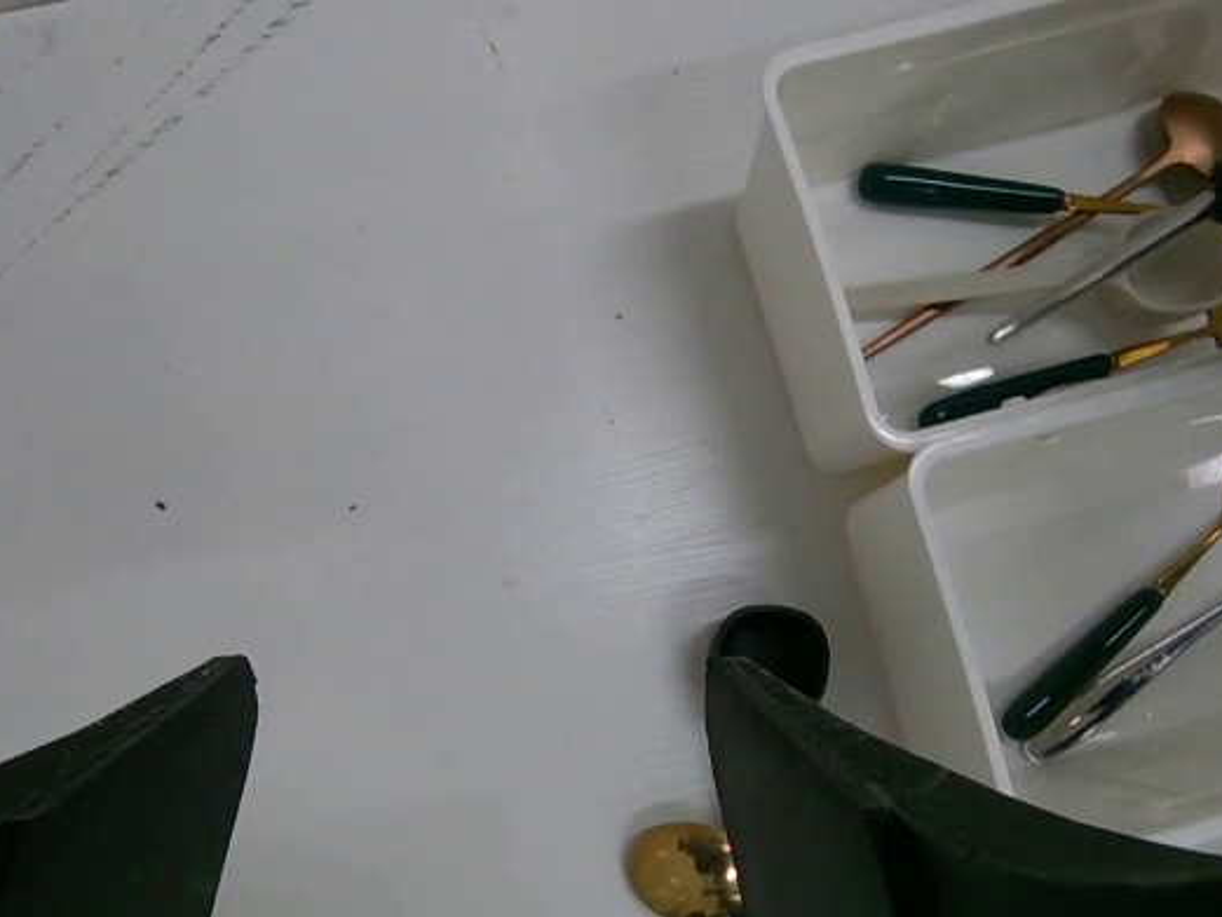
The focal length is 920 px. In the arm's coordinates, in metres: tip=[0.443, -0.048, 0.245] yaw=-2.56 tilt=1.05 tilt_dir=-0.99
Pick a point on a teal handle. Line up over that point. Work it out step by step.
Teal handle: pixel (894, 186)
Spot straight below the gripper: (491, 703)
Offset right in the picture: about 0.171 m
Offset up in the picture: about 0.213 m
Picture right, in the arm's axes = (cos(yaw), sin(yaw)) = (cos(-2.56), sin(-2.56)) = (-0.836, -0.549)
Picture up, in the arm's axes = (-sin(yaw), cos(yaw)) = (0.549, -0.836)
Move = offset right * picture right + offset up * picture up = 0.171 * (-0.836, -0.549) + 0.213 * (0.549, -0.836) = (-0.026, -0.272) m
New position = tip + move = (0.443, -0.048) + (-0.026, -0.272) = (0.417, -0.320) m
Length of the move = sqrt((-0.026)^2 + (-0.272)^2) = 0.273 m
Lined up already (within 0.02 m)? 0.273 >= 0.02, so no
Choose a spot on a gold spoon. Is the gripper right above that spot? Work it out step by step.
Gold spoon: pixel (1202, 127)
Spot straight below the gripper: (491, 703)
Offset right in the picture: about 0.301 m
Offset up in the picture: about 0.237 m
Picture right, in the arm's axes = (cos(yaw), sin(yaw)) = (cos(-2.56), sin(-2.56)) = (-0.836, -0.549)
Picture up, in the arm's axes = (-sin(yaw), cos(yaw)) = (0.549, -0.836)
Move = offset right * picture right + offset up * picture up = 0.301 * (-0.836, -0.549) + 0.237 * (0.549, -0.836) = (-0.122, -0.363) m
New position = tip + move = (0.443, -0.048) + (-0.122, -0.363) = (0.321, -0.411) m
Length of the move = sqrt((-0.122)^2 + (-0.363)^2) = 0.383 m
Lined up (within 0.02 m)? 0.383 >= 0.02, so no
